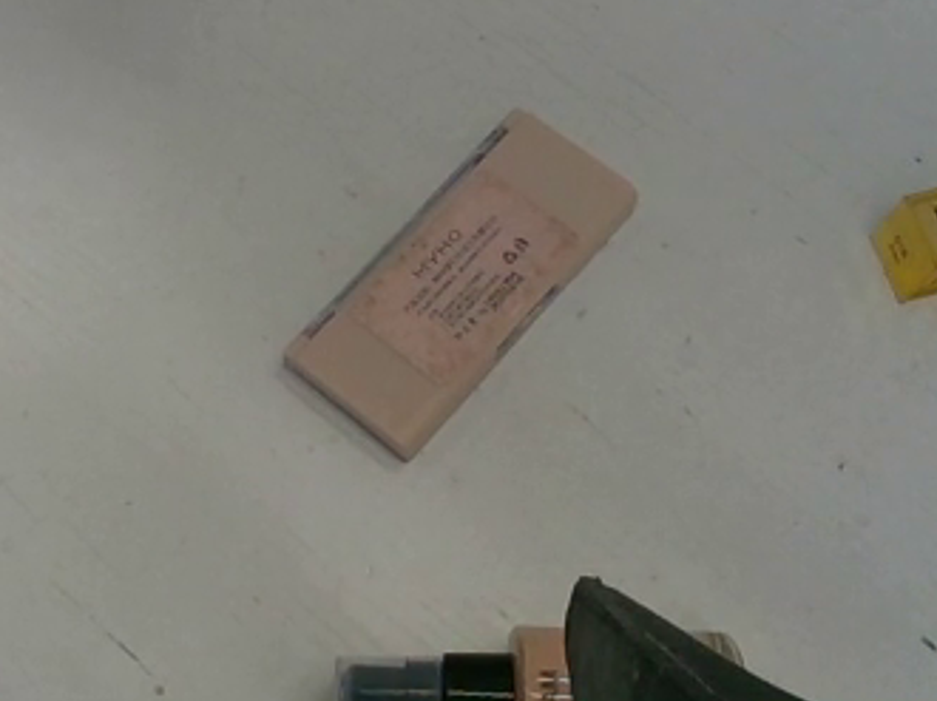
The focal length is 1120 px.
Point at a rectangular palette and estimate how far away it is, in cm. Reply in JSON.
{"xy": [458, 282], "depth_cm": 31.3}
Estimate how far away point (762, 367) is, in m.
0.312
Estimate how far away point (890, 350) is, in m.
0.312
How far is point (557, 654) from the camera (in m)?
0.260
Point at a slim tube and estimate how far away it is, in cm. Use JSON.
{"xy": [484, 699], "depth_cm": 26.2}
